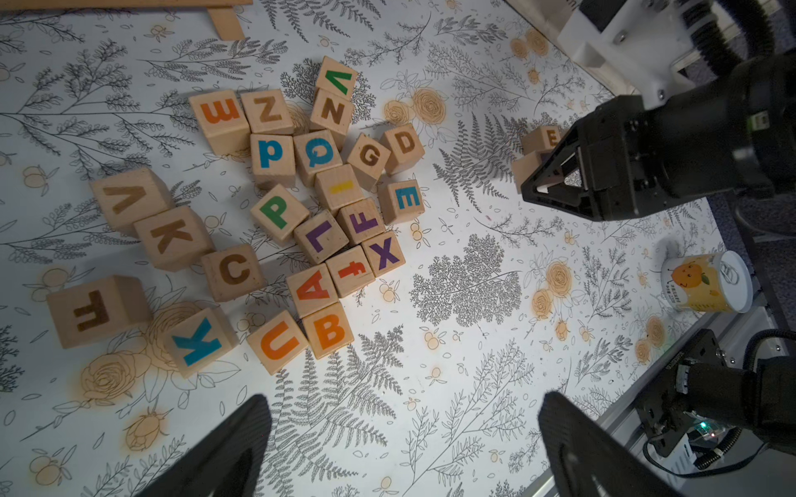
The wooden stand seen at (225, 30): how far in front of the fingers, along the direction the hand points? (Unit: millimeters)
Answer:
219mm
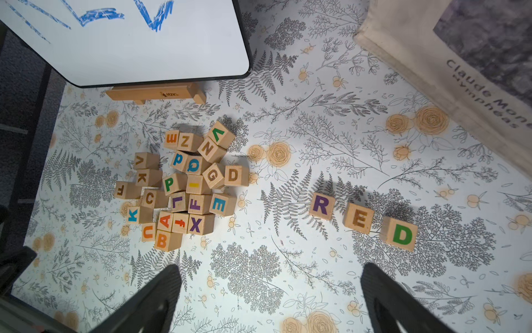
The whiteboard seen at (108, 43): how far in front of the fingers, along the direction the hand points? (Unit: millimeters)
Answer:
306mm
